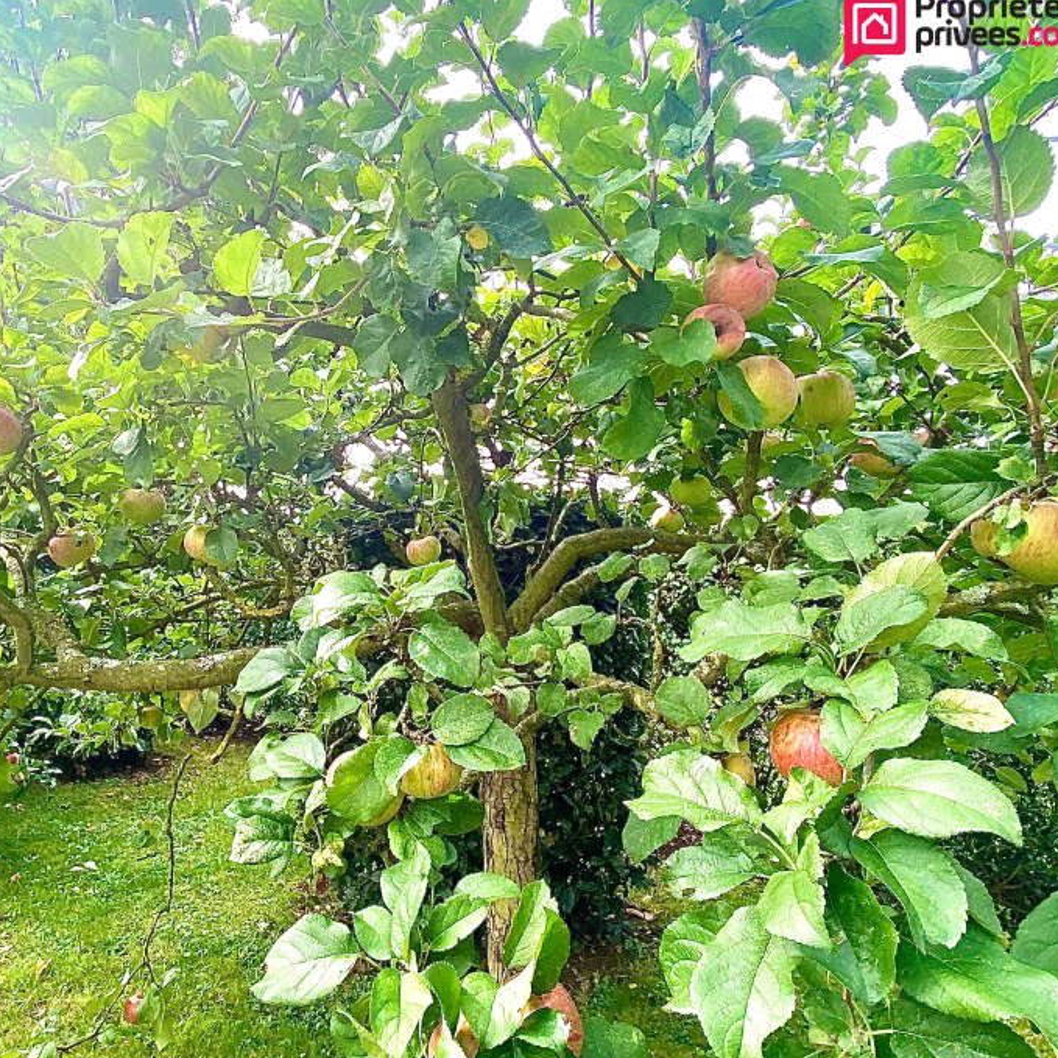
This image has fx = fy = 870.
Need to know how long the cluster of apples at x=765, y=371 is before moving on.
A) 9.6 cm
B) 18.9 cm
B
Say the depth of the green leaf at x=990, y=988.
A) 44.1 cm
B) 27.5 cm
A
